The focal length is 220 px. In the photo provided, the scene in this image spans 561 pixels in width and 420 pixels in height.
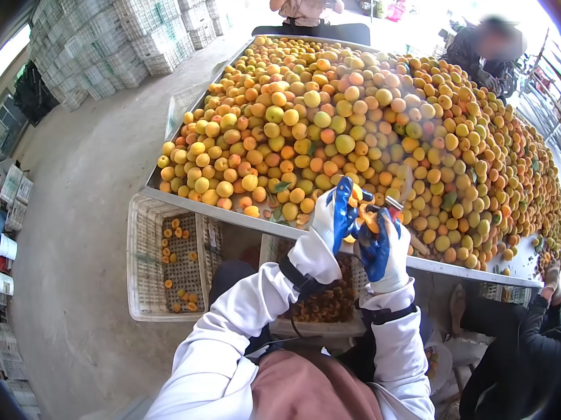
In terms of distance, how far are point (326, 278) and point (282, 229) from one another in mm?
180

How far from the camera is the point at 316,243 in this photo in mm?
318

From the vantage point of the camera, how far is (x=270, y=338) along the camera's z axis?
1.562 ft

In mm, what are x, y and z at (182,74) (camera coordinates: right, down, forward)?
(-885, -1219, 1507)

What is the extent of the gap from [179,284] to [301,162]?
0.760m

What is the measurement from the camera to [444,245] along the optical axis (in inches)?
17.27

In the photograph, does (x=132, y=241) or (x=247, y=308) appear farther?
(x=132, y=241)

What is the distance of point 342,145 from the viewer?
50.3 centimetres

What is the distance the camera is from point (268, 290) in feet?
1.090

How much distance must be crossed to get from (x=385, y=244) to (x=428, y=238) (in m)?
0.285

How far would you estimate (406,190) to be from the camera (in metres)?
0.303

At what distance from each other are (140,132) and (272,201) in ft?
4.248

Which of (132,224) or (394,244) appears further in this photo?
(132,224)

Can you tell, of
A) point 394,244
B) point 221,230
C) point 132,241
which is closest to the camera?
point 394,244

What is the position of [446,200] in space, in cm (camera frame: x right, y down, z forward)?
(44.9, -2.6, 45.4)

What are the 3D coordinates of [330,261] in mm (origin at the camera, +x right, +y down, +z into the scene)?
(78, 80, 323)

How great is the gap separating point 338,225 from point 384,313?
6.88 inches

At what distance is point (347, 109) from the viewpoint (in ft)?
1.639

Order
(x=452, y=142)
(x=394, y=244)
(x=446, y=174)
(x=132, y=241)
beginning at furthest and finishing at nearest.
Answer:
(x=132, y=241), (x=446, y=174), (x=452, y=142), (x=394, y=244)

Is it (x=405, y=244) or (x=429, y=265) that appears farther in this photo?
(x=429, y=265)

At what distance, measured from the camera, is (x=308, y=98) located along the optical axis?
0.500 metres

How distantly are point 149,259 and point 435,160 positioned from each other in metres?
1.088

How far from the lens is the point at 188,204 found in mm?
529
